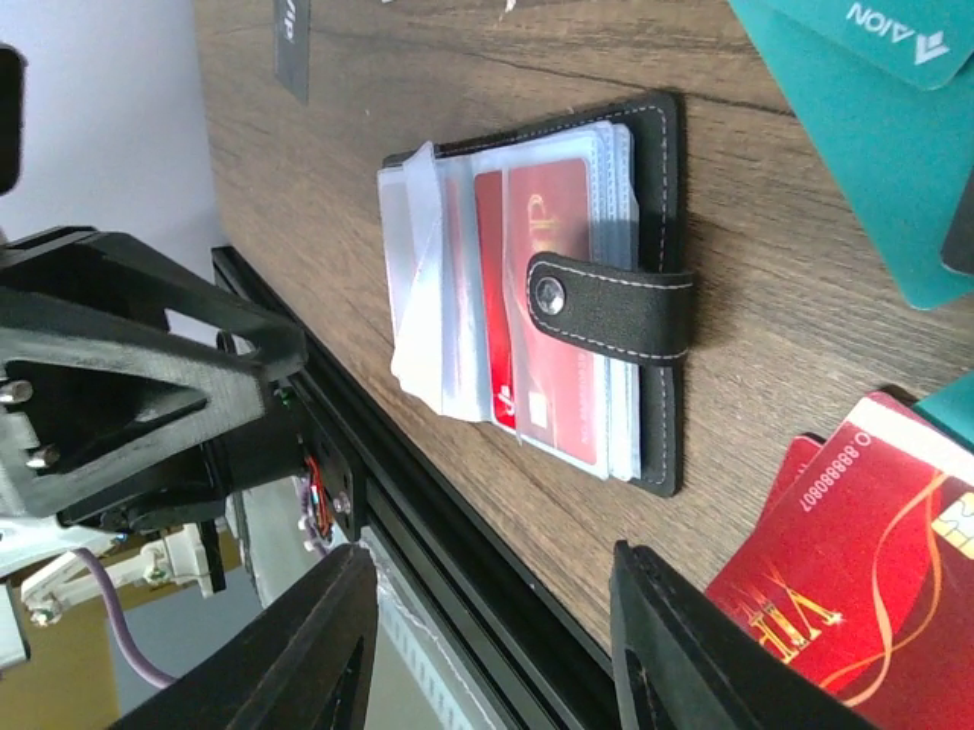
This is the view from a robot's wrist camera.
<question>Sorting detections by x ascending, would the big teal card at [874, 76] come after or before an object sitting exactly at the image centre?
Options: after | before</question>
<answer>after</answer>
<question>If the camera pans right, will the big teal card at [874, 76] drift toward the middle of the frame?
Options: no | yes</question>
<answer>yes</answer>
